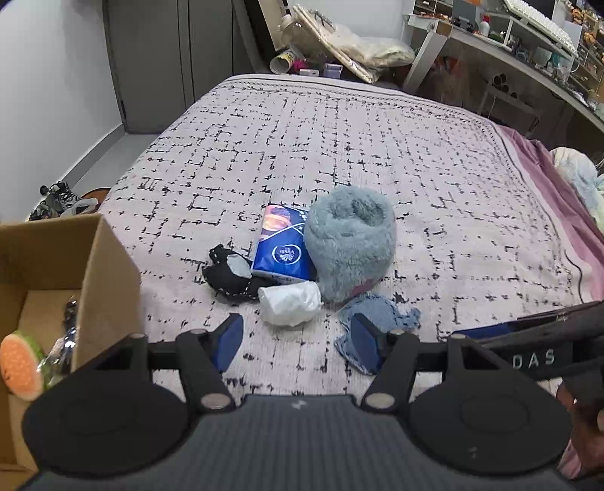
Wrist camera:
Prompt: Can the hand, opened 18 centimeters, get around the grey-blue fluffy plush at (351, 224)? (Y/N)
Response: Y

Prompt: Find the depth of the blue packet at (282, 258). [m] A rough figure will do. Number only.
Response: 0.24

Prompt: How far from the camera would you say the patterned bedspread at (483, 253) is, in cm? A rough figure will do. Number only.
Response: 24

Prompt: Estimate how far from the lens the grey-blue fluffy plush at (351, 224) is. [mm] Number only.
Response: 218

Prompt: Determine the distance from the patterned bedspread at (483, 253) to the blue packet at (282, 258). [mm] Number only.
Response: 203

